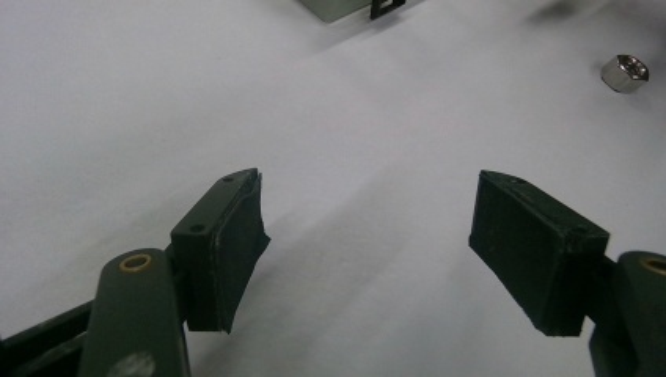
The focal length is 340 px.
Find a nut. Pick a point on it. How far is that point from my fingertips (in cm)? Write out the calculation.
Where the fingertips would meet: at (363, 194), depth ≈ 11.2 cm
Nut: at (625, 74), depth ≈ 20.2 cm
Forward = object depth - fingertip depth = 20.2 - 11.2 = 9.0 cm
Right of the fingertips ≈ 16.5 cm
Down from the fingertips ≈ -7.0 cm
Distance = √(forward² + right² + down²) = √(9.0² + 16.5² + (-7.0)²) = 20.1 cm
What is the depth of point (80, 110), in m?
0.13
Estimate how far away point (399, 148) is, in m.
0.15
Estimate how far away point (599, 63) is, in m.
0.22
